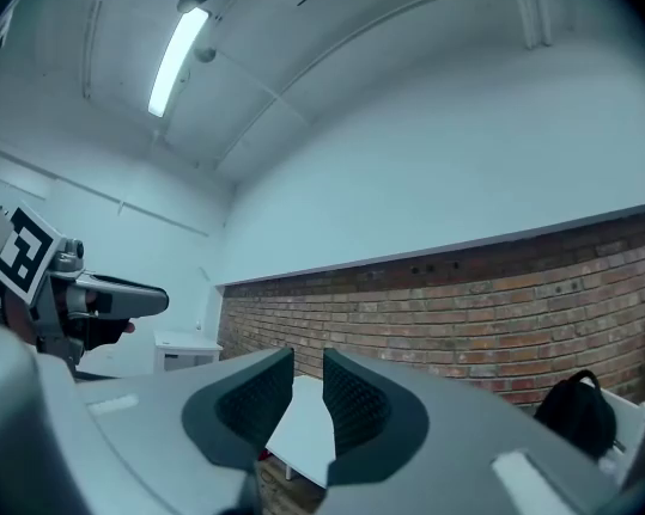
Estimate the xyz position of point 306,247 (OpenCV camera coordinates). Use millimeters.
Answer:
(-102, -64, 1190)

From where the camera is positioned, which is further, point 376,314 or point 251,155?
point 251,155

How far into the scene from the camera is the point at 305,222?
1.271m

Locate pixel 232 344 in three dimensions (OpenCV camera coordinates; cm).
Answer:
(-97.4, 95.8, 172.3)

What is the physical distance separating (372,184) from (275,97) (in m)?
1.376

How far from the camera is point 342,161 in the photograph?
121.4 centimetres

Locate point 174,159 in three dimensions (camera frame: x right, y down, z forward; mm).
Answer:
(-2121, -1446, 1963)

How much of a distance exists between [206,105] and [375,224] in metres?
2.289

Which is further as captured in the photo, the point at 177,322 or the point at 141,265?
the point at 177,322

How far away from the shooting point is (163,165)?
1.841m

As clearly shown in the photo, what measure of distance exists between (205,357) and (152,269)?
130.7 centimetres

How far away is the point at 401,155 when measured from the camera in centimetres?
91.6

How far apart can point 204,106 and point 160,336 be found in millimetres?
2555

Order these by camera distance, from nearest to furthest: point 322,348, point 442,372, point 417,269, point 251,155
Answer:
1. point 442,372
2. point 417,269
3. point 322,348
4. point 251,155

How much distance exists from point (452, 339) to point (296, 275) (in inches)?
40.12

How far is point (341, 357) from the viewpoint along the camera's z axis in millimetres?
96

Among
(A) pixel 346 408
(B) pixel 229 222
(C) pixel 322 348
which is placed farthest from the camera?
(B) pixel 229 222

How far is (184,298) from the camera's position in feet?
6.260

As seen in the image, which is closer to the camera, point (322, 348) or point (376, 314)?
point (376, 314)

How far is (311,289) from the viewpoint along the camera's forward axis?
1.255 metres

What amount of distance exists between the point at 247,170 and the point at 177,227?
1.290m

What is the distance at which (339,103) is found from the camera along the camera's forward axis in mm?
1499

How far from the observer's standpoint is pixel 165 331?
155.9cm
